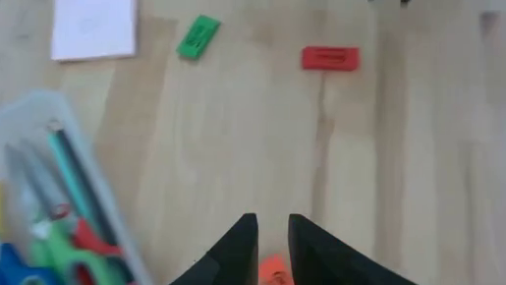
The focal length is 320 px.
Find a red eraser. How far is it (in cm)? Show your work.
Location: (326, 58)
Endpoints: (301, 57), (358, 59)
Apparent size = sqrt((358 - 301)**2 + (59 - 57)**2) = 57 px
Physical size ~ 4.9 cm
Depth = focal length * physical size / apparent size = 320 * 4.9 / 57 = 27.5 cm
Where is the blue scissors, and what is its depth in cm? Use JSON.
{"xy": [12, 278], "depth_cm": 20.5}
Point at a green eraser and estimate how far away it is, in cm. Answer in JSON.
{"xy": [204, 28], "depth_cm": 29.3}
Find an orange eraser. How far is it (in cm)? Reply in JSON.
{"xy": [274, 274], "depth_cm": 22.8}
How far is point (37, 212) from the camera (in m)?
0.23
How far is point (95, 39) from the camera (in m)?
0.29
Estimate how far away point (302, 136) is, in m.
0.26
